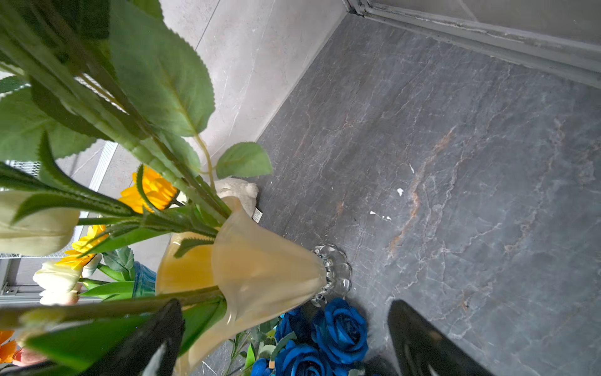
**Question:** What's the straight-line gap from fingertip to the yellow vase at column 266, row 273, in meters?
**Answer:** 0.098 m, roughly.

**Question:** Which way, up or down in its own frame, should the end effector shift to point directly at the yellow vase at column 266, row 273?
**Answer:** Shift down.

